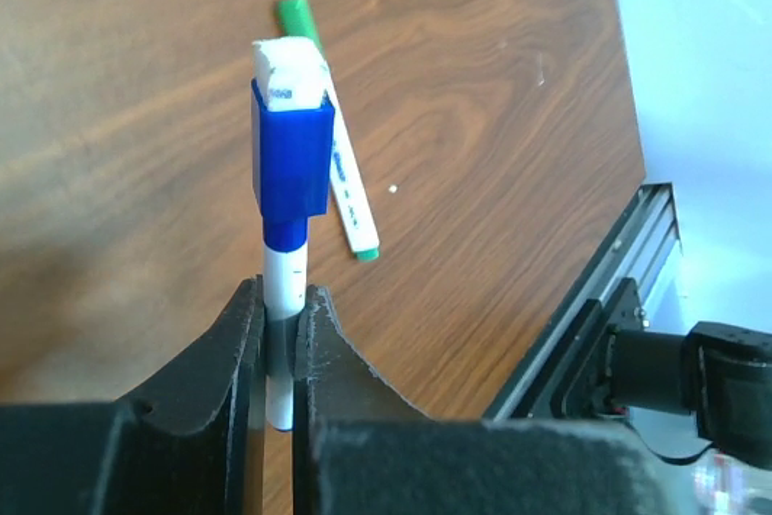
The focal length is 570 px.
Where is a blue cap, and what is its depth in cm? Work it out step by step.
Location: (293, 141)
Opposite edges: (253, 166), (330, 166)
Size in pixels = 330 − 253 = 77 px
Physical size ≈ 1.3 cm
Depth = focal length × physical size ÷ size in pixels = 570 × 1.3 ÷ 77 = 9.6 cm
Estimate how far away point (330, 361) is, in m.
0.092
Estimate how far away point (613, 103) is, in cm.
55.4
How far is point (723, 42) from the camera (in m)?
0.583
